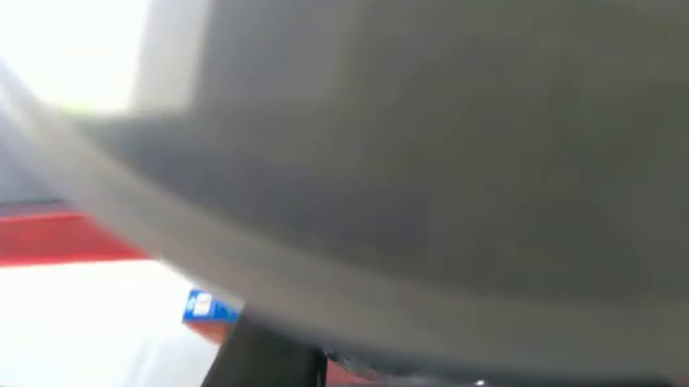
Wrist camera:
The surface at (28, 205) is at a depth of 31 centimetres.
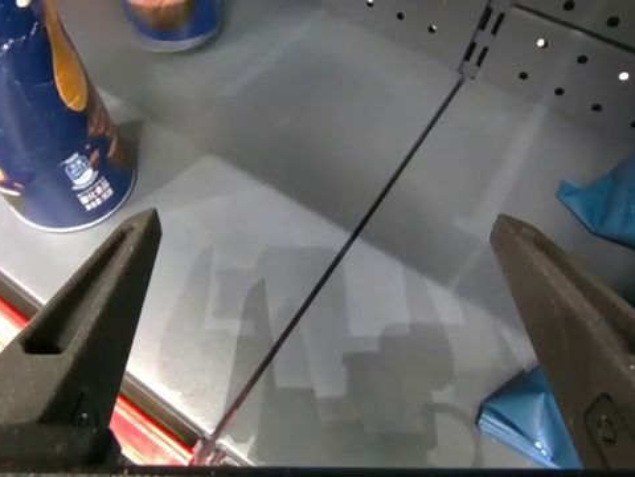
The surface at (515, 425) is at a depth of 20 centimetres.
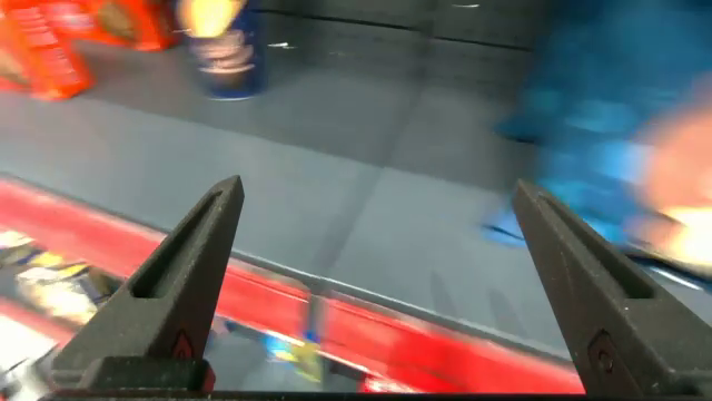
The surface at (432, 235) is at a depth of 28 centimetres.
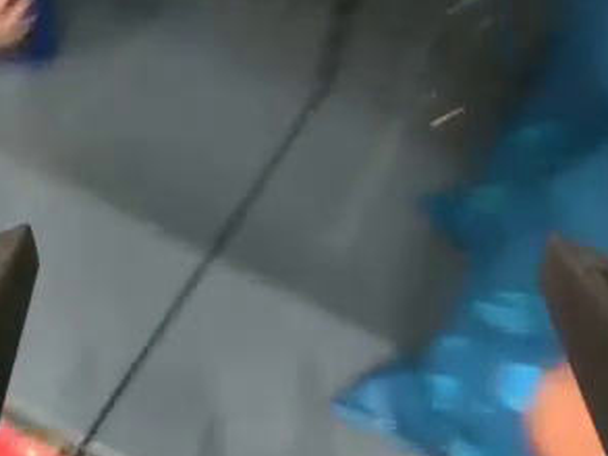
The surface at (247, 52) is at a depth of 48 centimetres.
